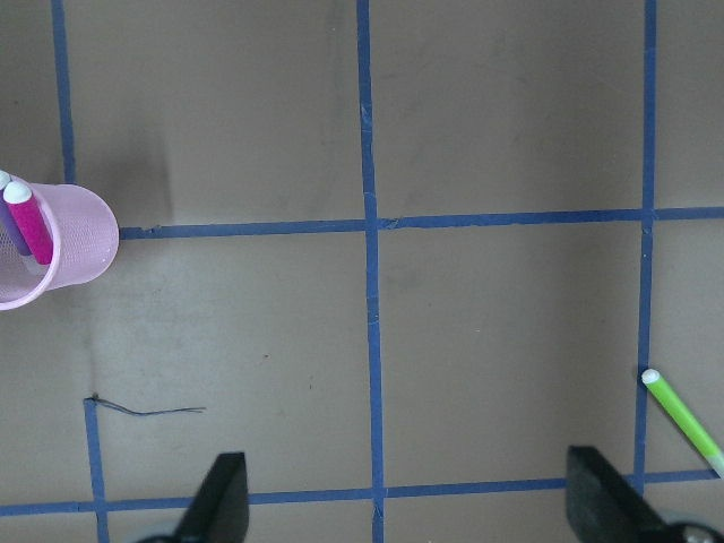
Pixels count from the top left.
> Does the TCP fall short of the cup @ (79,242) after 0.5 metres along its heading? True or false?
False
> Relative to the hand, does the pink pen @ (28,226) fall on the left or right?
Left
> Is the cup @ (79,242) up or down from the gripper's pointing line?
Up
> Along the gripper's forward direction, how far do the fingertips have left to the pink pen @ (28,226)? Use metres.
0.191 metres
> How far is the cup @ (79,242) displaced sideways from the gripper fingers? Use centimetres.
Left by 21.2 centimetres
